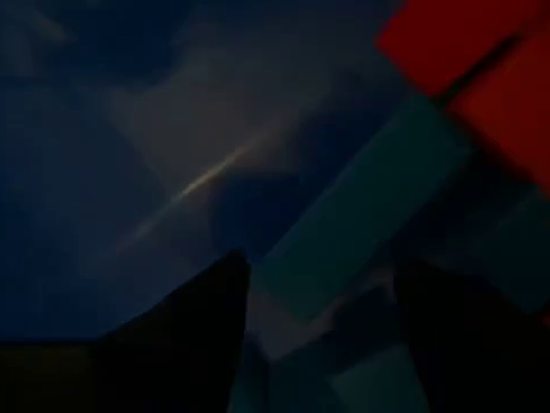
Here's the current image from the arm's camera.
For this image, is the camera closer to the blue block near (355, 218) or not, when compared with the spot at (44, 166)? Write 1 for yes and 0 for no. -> 1
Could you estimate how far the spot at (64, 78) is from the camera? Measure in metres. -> 0.158m
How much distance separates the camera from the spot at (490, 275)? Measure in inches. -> 4.3in
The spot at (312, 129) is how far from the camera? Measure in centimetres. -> 14.6cm
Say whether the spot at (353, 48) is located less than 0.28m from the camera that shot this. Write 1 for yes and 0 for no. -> 1
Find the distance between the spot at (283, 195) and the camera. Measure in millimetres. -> 151mm
